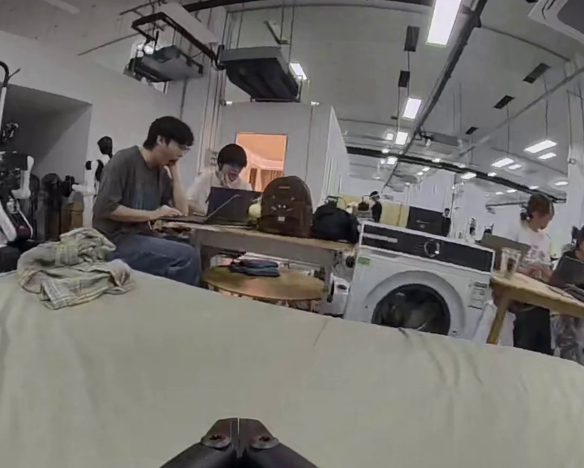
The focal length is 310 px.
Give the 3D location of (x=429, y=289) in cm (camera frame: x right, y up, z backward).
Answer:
(56.9, -20.5, -118.0)

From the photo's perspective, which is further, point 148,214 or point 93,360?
point 148,214

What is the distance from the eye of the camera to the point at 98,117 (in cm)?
416.2

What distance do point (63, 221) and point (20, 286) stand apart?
4076 mm

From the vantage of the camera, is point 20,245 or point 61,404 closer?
point 61,404

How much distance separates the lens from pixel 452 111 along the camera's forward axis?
23.781ft

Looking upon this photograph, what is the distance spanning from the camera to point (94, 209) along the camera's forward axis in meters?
1.334

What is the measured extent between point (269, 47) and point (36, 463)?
18.480 ft

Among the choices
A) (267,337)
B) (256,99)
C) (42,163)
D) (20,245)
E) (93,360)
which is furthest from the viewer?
(256,99)

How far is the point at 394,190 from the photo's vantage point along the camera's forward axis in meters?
7.769

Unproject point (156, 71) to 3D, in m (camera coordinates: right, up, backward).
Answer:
(-2.441, 3.256, -5.110)

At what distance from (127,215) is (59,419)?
1283mm

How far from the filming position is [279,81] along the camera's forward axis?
207.42 inches

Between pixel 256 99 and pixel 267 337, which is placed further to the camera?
pixel 256 99

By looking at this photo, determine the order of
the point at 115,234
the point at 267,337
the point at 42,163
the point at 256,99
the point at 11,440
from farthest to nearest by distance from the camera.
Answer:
the point at 256,99 > the point at 42,163 > the point at 115,234 > the point at 267,337 > the point at 11,440

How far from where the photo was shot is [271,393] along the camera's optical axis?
0.422 m

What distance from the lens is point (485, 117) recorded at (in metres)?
6.959

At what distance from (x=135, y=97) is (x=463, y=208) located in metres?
7.667

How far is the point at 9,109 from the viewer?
3.227 meters

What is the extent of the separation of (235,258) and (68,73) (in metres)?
4.208

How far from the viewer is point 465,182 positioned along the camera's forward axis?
23.568ft

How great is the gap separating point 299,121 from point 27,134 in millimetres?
5338

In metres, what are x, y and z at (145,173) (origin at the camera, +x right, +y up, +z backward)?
(-0.766, 0.348, -1.512)
